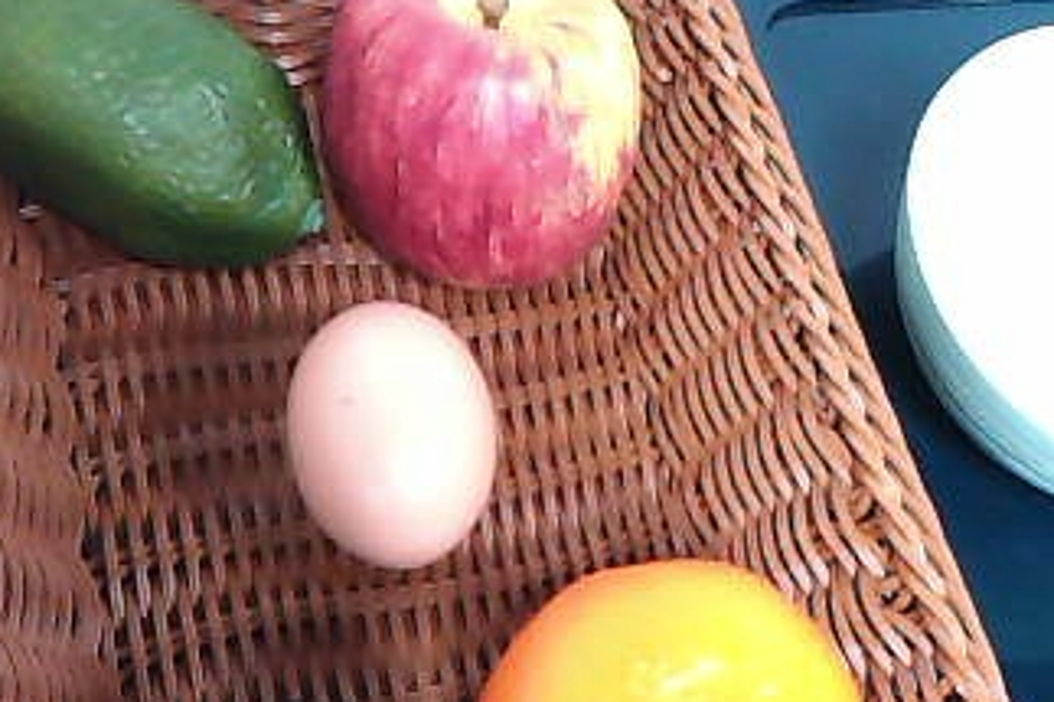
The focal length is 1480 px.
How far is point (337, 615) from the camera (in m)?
0.325
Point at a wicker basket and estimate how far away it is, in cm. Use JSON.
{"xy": [99, 576], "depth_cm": 31.6}
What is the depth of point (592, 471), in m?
0.356
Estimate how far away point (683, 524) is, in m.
0.355
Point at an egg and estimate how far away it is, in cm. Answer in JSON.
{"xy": [389, 413], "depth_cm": 30.2}
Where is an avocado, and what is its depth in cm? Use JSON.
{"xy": [99, 86], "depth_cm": 30.3}
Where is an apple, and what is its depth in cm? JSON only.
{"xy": [484, 70], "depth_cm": 30.6}
